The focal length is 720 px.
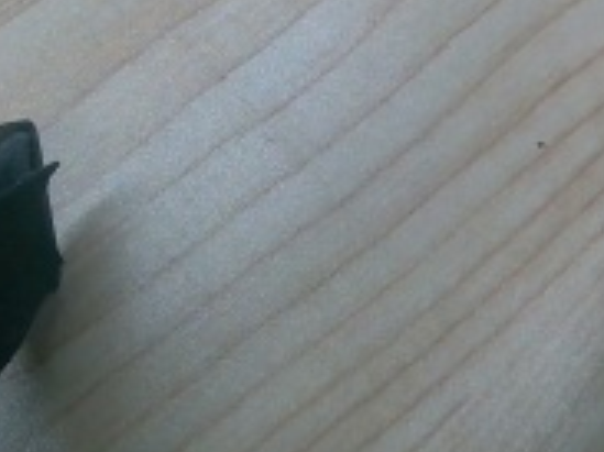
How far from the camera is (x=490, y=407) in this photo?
9.0cm

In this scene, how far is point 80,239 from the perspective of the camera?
0.10 meters

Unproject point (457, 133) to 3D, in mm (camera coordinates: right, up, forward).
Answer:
(22, 13, 101)

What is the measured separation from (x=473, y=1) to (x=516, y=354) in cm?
5.4

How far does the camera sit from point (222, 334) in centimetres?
9.5

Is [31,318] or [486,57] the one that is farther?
[486,57]

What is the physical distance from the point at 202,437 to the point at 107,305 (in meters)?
0.02

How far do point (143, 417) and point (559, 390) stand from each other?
0.170 ft

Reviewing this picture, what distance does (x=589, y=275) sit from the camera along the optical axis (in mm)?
94

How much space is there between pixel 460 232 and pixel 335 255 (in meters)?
0.02

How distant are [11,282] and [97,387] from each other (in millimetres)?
22

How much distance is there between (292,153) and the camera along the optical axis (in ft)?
0.33

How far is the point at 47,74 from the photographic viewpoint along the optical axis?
10.8 centimetres

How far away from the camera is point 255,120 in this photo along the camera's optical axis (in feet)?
0.34

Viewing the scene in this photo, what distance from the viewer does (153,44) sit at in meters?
0.11

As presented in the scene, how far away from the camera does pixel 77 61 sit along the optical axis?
108mm

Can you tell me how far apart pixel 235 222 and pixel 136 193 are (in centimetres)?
1.5

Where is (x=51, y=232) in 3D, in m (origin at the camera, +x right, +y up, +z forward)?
(-0.030, -0.001, 0.087)

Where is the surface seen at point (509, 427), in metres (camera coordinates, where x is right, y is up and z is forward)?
(0.026, -0.025, 0.089)
